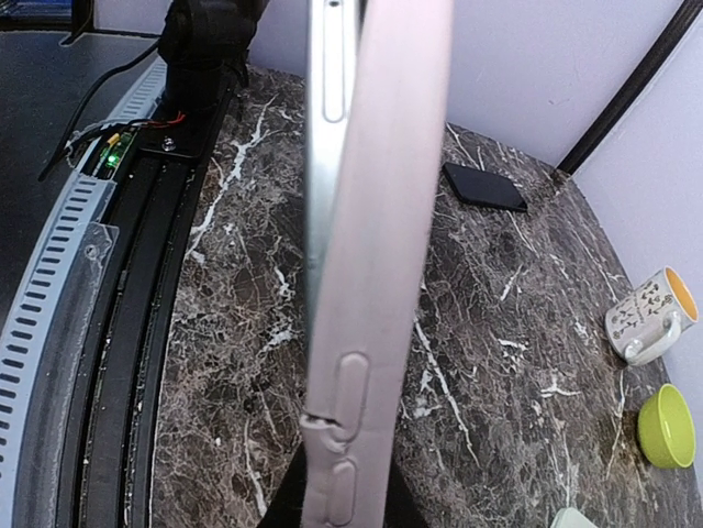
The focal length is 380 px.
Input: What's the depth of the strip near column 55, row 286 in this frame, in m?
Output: 0.224 m
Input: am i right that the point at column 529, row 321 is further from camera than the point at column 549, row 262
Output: No
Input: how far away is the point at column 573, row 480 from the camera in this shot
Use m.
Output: 0.277 m
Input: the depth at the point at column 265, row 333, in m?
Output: 0.270 m
